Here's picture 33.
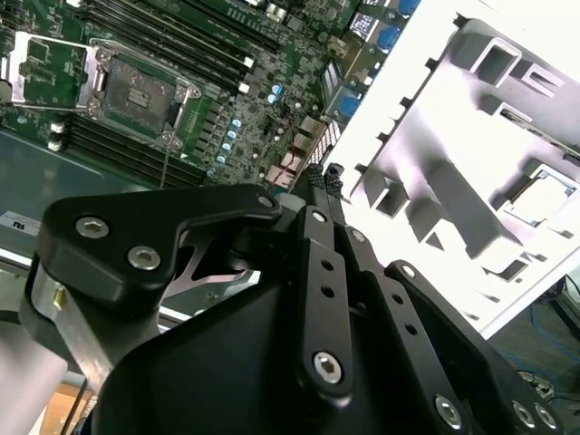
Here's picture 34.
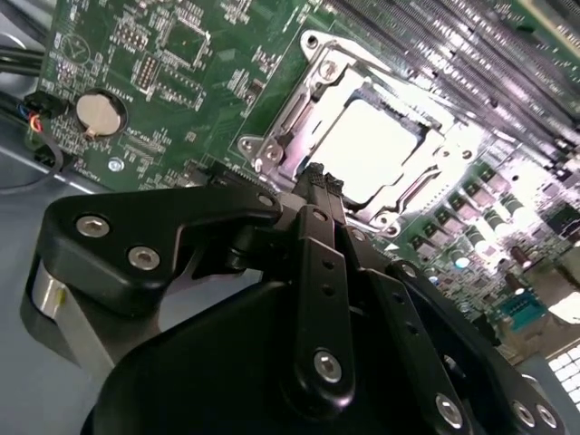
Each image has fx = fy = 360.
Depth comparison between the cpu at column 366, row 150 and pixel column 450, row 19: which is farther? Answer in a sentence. When the cpu at column 366, row 150 and pixel column 450, row 19 are compared by camera distance, the farther is the cpu at column 366, row 150.
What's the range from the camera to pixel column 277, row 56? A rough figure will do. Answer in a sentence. Pixel column 277, row 56 lies at roughly 16 centimetres from the camera.
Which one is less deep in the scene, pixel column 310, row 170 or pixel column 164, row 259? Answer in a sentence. Of pixel column 310, row 170 and pixel column 164, row 259, the camera is closer to pixel column 164, row 259.
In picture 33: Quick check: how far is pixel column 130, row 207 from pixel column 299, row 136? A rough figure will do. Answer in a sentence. The distance separating pixel column 130, row 207 and pixel column 299, row 136 is roughly 26 centimetres.
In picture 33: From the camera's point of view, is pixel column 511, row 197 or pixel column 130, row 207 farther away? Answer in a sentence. Of pixel column 130, row 207 and pixel column 511, row 197, the camera is farther from pixel column 511, row 197.
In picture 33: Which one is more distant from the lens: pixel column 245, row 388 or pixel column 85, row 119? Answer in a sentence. Between pixel column 245, row 388 and pixel column 85, row 119, the more distant from the lens is pixel column 85, row 119.
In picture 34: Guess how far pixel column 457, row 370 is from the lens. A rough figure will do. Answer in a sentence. The camera is separated from pixel column 457, row 370 by 9 centimetres.
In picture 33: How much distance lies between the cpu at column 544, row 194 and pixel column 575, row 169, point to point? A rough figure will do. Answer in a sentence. The estimated distance from pixel column 575, row 169 to the cpu at column 544, row 194 is 4 centimetres.
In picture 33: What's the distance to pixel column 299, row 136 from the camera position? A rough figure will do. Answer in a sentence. The camera sees pixel column 299, row 136 at a depth of 33 centimetres.
